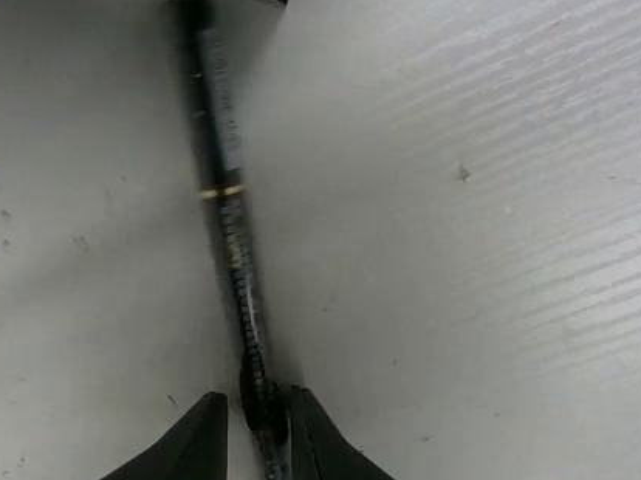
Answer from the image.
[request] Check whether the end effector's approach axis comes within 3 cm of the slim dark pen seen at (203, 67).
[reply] no
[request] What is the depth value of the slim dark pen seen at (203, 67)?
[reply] 12.1 cm
